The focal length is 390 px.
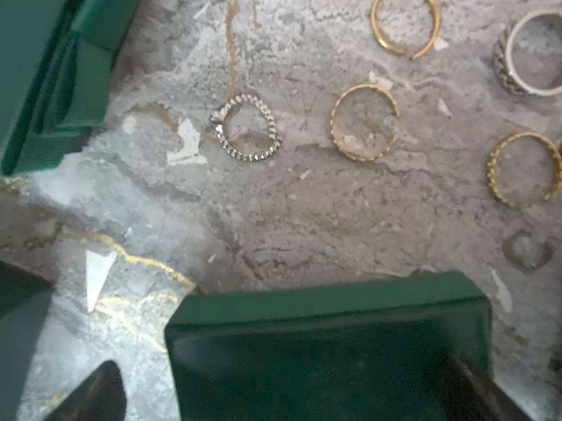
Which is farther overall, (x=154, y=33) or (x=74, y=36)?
(x=154, y=33)

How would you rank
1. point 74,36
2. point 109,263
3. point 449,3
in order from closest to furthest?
point 74,36
point 449,3
point 109,263

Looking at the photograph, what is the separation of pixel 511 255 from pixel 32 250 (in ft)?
0.494

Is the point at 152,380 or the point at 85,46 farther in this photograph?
the point at 152,380

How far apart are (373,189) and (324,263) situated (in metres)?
0.026

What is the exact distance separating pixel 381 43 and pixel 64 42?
81 millimetres

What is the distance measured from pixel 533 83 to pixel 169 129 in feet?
0.356

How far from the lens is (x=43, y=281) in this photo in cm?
12.9

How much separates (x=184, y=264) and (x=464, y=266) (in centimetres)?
8.7

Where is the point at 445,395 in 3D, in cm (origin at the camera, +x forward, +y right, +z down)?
(9.9, 4.0, 4.2)

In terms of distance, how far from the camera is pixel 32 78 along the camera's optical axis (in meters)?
0.083

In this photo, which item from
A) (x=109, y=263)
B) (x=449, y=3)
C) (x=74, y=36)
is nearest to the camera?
(x=74, y=36)

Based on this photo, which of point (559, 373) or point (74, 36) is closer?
point (74, 36)

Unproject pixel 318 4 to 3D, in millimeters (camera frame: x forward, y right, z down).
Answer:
(107, 11, -57)

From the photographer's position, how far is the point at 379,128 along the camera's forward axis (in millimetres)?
112

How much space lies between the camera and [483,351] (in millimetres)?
97

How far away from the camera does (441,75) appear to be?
0.108 m

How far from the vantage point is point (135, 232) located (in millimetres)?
125

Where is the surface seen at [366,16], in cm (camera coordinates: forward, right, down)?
(10.7, 2.5, -5.3)

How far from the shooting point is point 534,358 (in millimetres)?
121

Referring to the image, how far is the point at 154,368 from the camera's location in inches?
5.22

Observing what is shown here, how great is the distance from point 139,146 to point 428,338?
0.314 feet

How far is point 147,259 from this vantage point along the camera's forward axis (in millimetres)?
126
